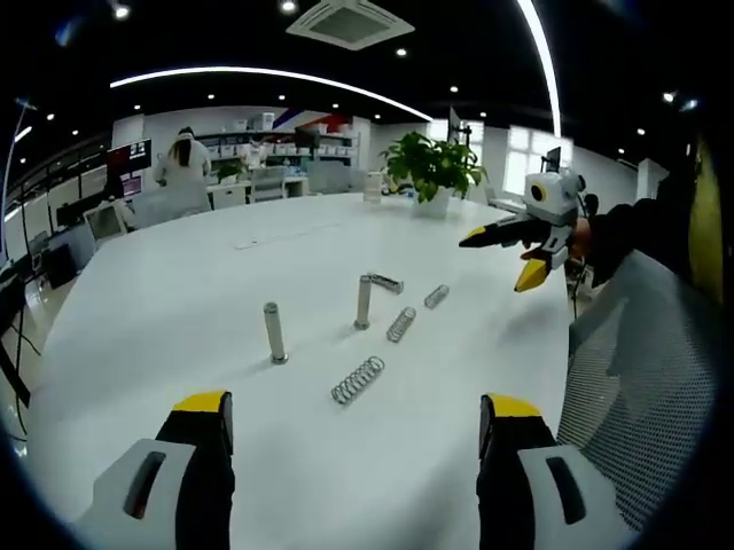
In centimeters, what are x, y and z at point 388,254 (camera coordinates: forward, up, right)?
(46.9, 5.7, 5.2)

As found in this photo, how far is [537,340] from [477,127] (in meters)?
6.210

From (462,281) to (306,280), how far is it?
0.255 metres

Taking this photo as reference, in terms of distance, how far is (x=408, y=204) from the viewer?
115.4 cm

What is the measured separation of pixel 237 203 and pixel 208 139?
9.793 feet

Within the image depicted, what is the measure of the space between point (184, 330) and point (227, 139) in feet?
18.509

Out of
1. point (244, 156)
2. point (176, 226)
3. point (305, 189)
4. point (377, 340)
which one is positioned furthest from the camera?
point (244, 156)

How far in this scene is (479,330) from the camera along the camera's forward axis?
10.41 inches

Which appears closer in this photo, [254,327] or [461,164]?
[254,327]

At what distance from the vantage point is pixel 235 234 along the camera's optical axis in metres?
0.558

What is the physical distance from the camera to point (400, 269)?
410mm

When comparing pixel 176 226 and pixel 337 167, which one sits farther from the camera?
pixel 337 167

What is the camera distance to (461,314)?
294 millimetres

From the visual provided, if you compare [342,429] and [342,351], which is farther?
[342,351]

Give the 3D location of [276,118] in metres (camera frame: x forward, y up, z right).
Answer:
(4.640, 4.049, -2.067)

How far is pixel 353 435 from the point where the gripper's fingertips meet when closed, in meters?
0.058

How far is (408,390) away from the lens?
0.187 meters

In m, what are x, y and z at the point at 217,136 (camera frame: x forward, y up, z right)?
(3.814, 3.177, -3.108)

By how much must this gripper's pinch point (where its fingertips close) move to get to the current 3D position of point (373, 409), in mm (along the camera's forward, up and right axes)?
(53, -38, 5)

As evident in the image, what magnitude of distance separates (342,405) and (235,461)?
0.093 metres

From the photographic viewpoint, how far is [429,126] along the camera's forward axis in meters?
5.408

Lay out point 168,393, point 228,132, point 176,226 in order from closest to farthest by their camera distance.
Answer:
point 168,393 → point 176,226 → point 228,132

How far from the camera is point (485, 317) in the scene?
28.8cm

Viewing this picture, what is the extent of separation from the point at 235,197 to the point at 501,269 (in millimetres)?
2938

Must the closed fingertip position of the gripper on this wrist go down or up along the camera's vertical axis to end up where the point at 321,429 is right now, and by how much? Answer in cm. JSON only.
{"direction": "down", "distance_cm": 4.5}

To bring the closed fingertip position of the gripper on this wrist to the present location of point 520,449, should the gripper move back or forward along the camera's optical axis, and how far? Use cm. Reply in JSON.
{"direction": "back", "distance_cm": 6.3}

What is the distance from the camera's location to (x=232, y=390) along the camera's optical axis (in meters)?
0.168
